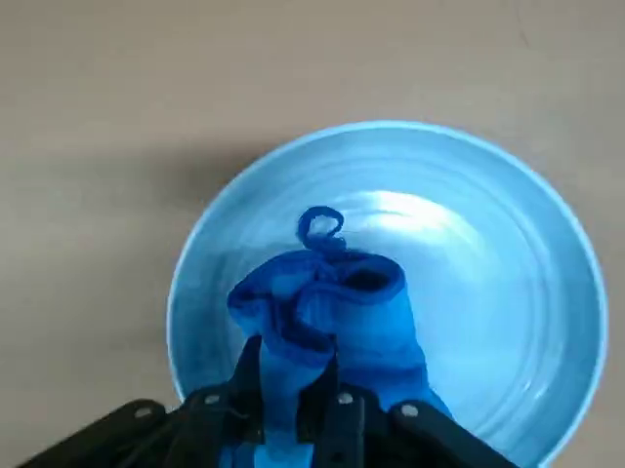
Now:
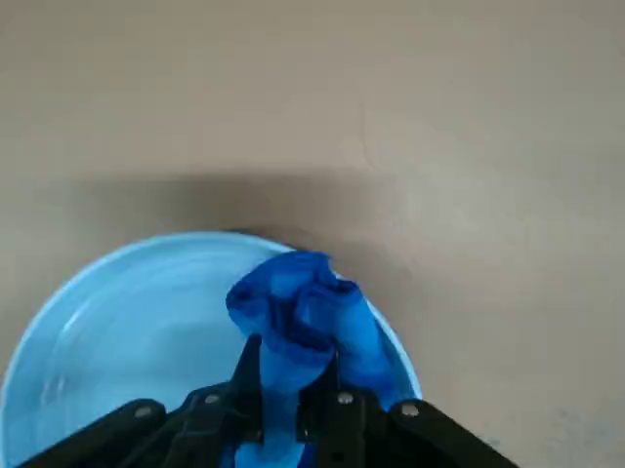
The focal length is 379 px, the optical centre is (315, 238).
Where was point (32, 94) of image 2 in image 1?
out of view
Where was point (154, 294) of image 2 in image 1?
[305, 201]
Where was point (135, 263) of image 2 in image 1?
[291, 165]
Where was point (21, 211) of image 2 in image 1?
[156, 126]
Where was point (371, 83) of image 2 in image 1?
out of view
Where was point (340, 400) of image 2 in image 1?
on the gripper
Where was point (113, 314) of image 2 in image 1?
[263, 224]
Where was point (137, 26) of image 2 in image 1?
out of view
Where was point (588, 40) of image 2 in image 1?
out of view
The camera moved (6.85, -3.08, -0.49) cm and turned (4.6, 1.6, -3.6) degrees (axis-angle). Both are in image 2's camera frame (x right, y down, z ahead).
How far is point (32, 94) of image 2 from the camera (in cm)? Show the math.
Same point in image 1: out of view, so can't triangulate
Depth: about 18.3 cm
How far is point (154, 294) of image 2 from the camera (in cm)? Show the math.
Same point in image 1: (305, 201)
Lens distortion: small
Corrected for the turn = (305, 201) rotated by (-4.6, -1.6, 3.6) degrees = (296, 231)
Shift in x = 296 - 154 = 142 px
Pixels from centre = 296 - 315 = -19 px
Depth = (focal length * move right - pixels from centre * move ahead) / shift = (379 * 6.85 - (-19) * (-0.49)) / 142 = (2596.15 - 9.31) / 142 = 2586.84 / 142 = 18.2 cm
